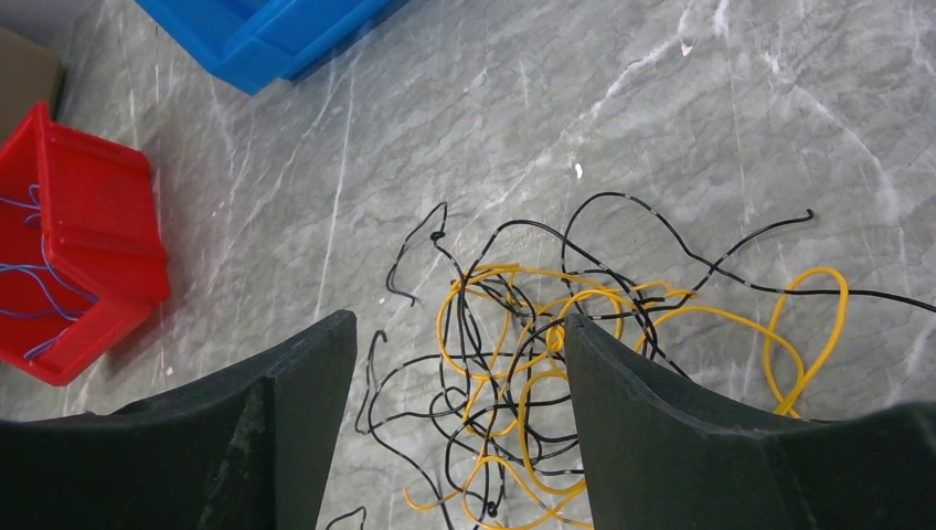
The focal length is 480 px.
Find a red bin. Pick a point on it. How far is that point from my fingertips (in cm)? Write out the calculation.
Where the fingertips would meet: pixel (458, 323), depth ≈ 14.9 cm
Red bin: pixel (98, 234), depth ≈ 33.2 cm
Ahead = object depth − fingertip depth = 33.2 − 14.9 = 18.3 cm
Right of the fingertips ≈ -25.9 cm
Down from the fingertips ≈ -3.8 cm
Distance = √(ahead² + right² + down²) = √(18.3² + (-25.9)² + (-3.8)²) = 31.9 cm
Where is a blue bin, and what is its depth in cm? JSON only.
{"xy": [255, 41], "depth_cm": 28.6}
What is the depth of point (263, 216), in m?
0.33
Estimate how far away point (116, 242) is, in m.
0.34
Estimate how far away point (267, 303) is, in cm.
31.8
